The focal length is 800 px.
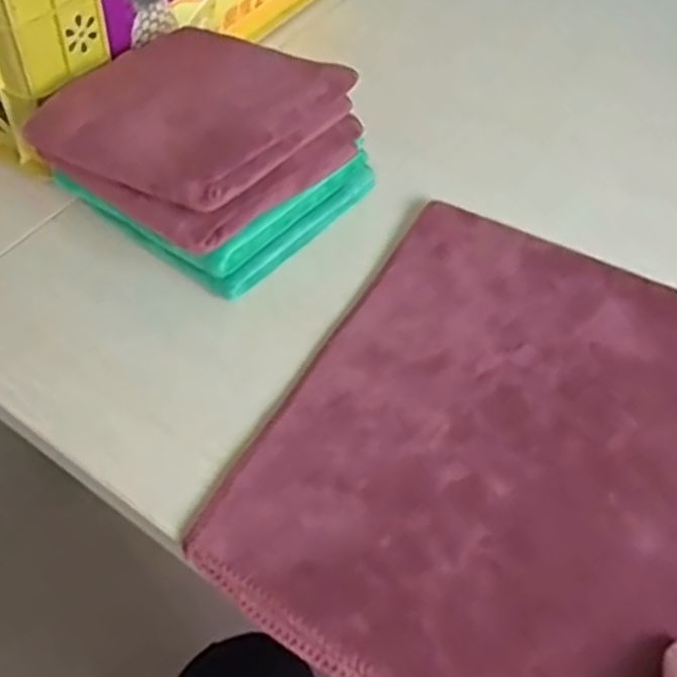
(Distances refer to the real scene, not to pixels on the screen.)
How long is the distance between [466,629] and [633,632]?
7.6 cm

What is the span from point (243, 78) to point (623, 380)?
315 millimetres

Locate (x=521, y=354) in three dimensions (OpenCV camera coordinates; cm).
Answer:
(11.2, 0.7, 51.7)

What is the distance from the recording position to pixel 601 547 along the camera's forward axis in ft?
1.42

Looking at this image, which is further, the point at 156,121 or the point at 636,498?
the point at 156,121

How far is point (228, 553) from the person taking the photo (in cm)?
43.2

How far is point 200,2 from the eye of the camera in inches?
26.20

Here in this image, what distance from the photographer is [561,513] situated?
1.461ft

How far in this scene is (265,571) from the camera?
1.407 ft

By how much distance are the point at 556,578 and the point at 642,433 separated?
4.19 inches

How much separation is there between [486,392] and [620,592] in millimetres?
126

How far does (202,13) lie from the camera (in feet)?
2.22

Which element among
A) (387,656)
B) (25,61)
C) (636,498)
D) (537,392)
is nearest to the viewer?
(387,656)

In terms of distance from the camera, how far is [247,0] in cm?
73.3

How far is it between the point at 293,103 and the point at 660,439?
0.973ft

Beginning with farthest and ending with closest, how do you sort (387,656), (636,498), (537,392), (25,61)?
(25,61) → (537,392) → (636,498) → (387,656)

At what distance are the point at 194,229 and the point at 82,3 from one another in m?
0.22

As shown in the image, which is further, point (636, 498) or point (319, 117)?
point (319, 117)

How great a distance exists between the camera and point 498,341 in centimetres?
52.2

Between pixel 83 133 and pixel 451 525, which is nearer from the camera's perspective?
pixel 451 525

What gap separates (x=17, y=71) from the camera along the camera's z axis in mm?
556

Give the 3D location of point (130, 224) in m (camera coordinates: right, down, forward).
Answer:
(-0.149, -0.081, 0.556)

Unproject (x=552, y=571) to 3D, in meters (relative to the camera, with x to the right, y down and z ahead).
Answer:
(0.104, 0.112, 0.427)
